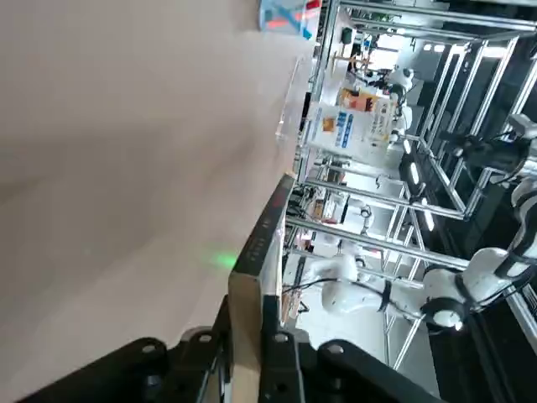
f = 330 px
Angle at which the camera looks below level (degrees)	11°
